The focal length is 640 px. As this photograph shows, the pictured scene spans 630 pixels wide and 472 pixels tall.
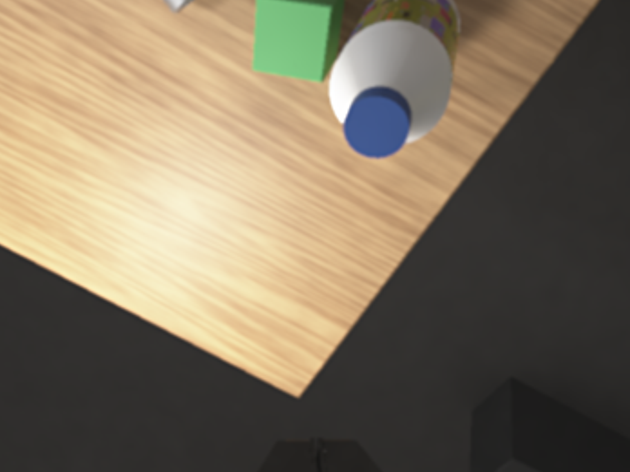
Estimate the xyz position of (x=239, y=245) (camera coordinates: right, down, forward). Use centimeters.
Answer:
(-6.5, 0.8, 54.6)

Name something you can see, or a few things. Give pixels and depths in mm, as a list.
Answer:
- bottle [397, 67]: 307 mm
- block [297, 33]: 392 mm

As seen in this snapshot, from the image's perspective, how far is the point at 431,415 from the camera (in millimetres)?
1945

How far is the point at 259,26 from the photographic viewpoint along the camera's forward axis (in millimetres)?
394

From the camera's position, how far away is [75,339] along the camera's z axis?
2126 mm

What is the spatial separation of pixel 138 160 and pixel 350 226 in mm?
182

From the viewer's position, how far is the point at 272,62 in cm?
40.5

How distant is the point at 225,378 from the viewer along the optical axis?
2.06m

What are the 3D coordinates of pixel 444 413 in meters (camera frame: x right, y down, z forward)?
(0.388, 0.534, 1.929)

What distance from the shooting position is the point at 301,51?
1.303 feet

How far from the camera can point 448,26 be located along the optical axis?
0.36 m

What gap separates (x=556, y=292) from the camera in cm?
161.7
